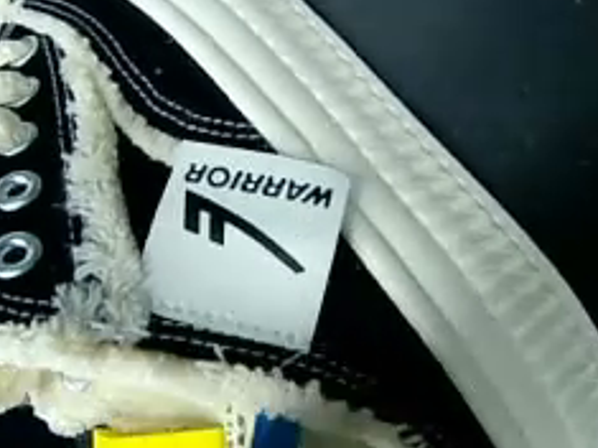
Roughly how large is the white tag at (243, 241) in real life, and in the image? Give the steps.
Real size ~ 3.5 cm
Edges: (152, 219), (333, 264)
Size in the image = sqrt((333 - 152)**2 + (264 - 219)**2) = 187 px
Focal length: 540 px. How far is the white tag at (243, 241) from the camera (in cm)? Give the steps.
Distance from the camera = focal length * real size / size in the image = 540 * 3.5 / 187 = 10.1 cm
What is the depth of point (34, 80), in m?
0.127
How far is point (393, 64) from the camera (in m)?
0.109
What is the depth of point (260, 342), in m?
0.094
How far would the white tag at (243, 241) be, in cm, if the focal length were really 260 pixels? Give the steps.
Distance from the camera = focal length * real size / size in the image = 260 * 3.5 / 187 = 4.9 cm
